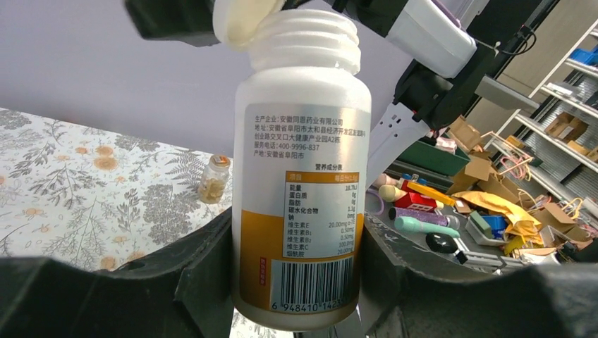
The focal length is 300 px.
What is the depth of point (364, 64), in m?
0.744
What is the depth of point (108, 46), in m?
0.603
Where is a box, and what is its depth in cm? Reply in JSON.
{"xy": [551, 216], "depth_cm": 269.5}
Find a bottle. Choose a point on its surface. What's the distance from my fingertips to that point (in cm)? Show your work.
Where the fingertips would meet: at (295, 210), depth: about 14.9 cm
Bottle: at (304, 100), depth: about 8.9 cm
Ahead = object depth - fingertip depth = 8.9 - 14.9 = -6.0 cm
Right of the fingertips: about 0.3 cm
Down from the fingertips: about -4.0 cm
Total distance = sqrt(ahead^2 + right^2 + down^2) = sqrt((-6.0)^2 + 0.3^2 + (-4.0)^2) = 7.2 cm
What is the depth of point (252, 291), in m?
0.098
